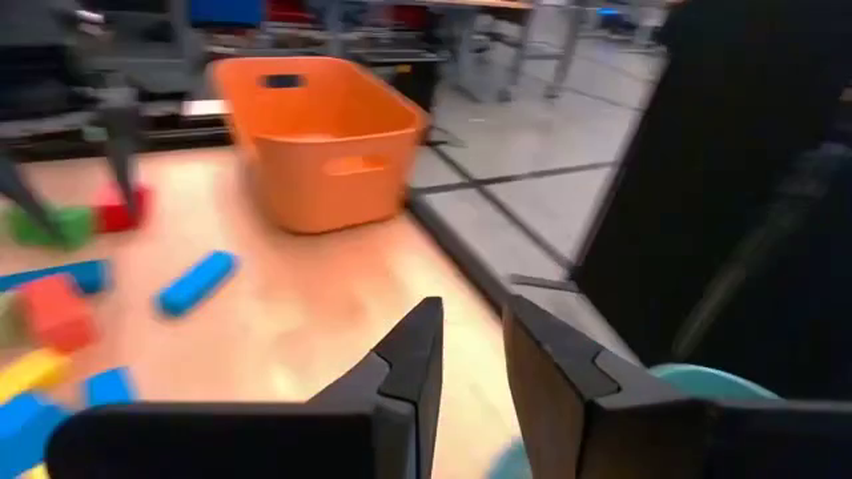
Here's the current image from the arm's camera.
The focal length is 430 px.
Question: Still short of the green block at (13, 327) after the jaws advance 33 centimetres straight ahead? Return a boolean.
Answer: false

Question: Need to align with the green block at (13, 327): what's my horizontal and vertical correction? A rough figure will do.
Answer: left: 33 centimetres and down: 12 centimetres

